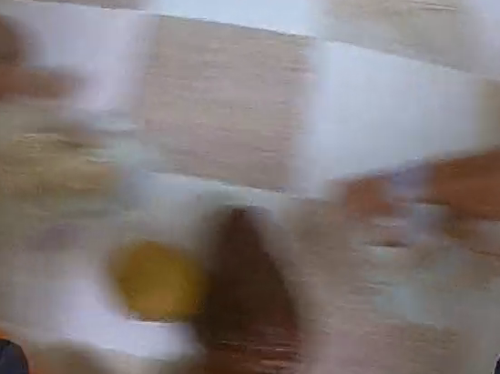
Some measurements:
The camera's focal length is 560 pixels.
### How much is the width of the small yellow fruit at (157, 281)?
2.7 centimeters

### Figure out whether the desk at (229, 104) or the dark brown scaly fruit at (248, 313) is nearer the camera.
The dark brown scaly fruit

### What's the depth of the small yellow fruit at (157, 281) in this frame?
15.4 centimeters

